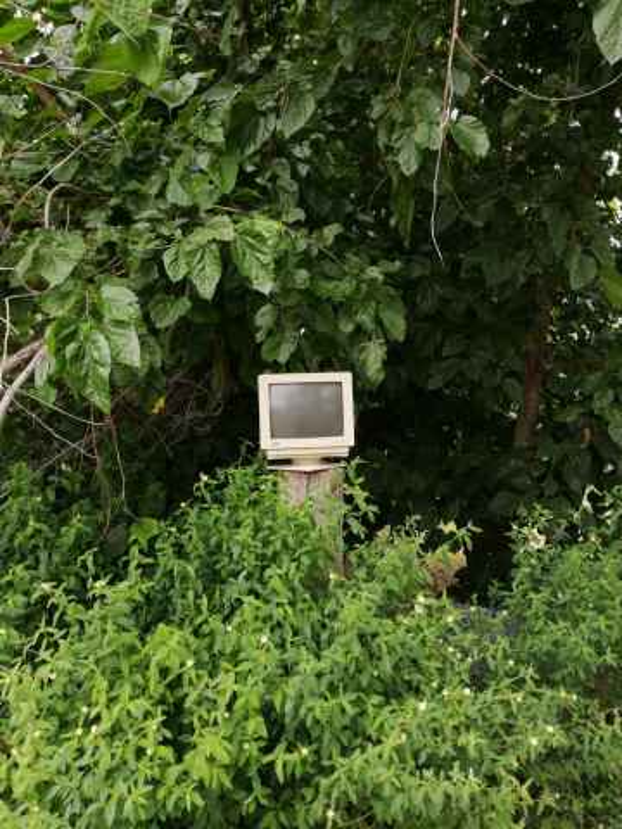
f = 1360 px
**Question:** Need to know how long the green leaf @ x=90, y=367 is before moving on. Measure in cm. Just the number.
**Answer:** 26

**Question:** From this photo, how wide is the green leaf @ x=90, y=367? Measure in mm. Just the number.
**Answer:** 127

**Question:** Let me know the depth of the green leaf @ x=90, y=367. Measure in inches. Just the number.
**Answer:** 161

